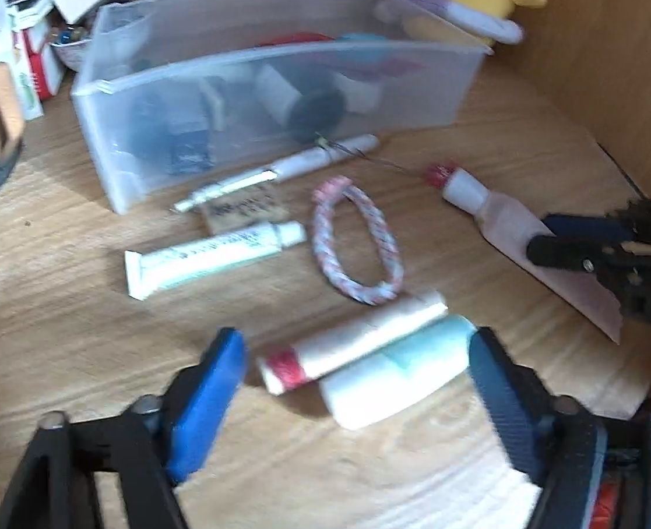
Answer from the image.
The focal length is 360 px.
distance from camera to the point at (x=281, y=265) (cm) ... 17
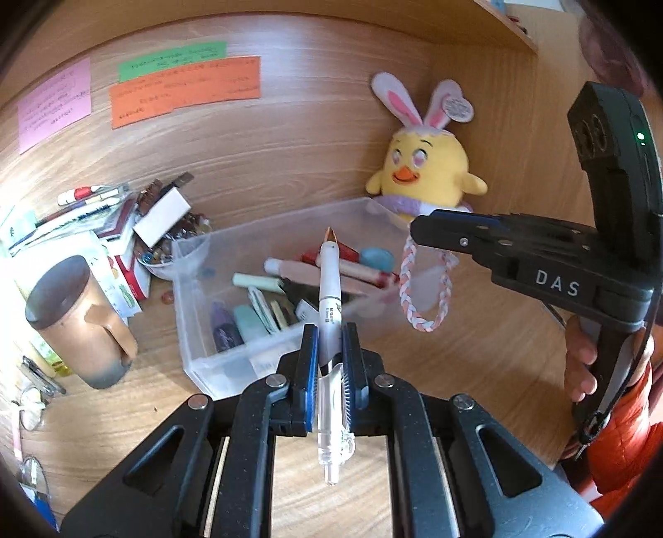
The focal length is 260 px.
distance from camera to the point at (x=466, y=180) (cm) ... 32
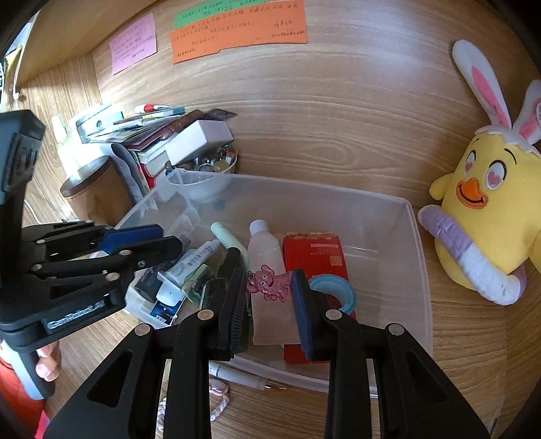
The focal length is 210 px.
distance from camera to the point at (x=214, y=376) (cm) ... 13
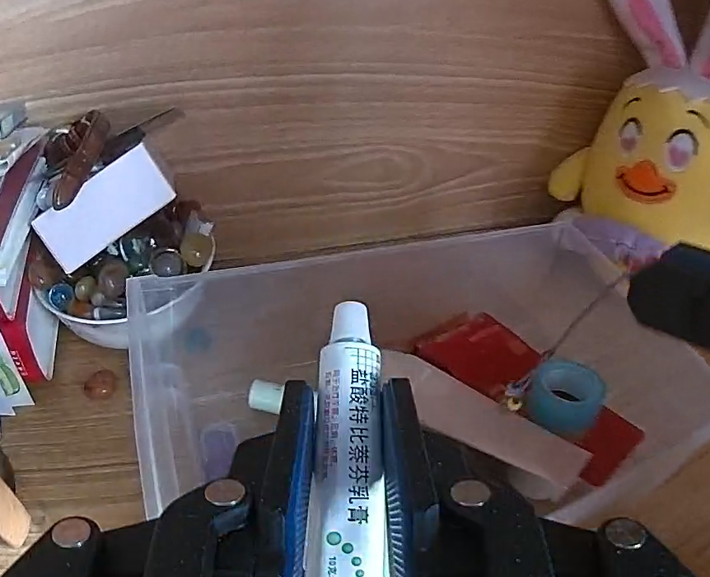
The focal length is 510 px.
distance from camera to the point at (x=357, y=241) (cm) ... 39
